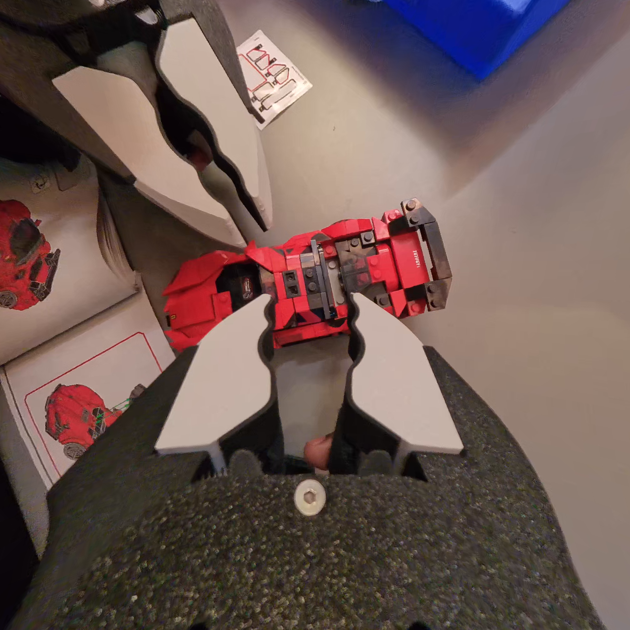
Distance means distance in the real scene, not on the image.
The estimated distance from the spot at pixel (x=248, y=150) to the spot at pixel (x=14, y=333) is 19.9cm.
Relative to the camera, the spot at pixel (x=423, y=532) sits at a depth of 4.6cm.
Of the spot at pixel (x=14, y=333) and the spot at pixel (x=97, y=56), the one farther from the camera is the spot at pixel (x=14, y=333).
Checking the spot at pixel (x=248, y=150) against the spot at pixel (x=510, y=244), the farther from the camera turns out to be the spot at pixel (x=510, y=244).
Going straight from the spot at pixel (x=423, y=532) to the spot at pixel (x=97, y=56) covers 19.8cm.
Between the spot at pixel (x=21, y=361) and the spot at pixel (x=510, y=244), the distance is 36.6cm.
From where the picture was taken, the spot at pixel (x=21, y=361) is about 19.8cm away.
